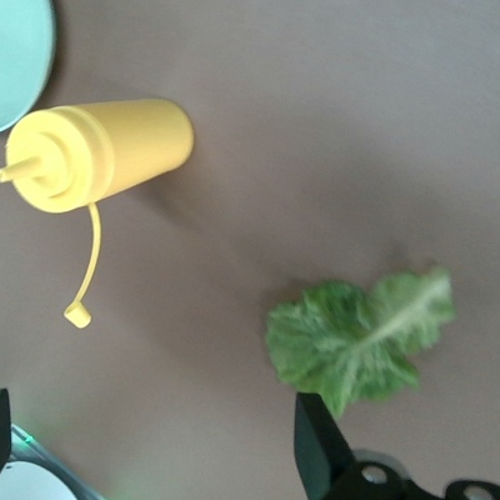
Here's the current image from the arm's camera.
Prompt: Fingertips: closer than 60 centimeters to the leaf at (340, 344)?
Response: yes

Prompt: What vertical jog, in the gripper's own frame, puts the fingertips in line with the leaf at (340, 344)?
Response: 6.3 centimeters down

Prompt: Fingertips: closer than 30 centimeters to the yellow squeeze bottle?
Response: yes

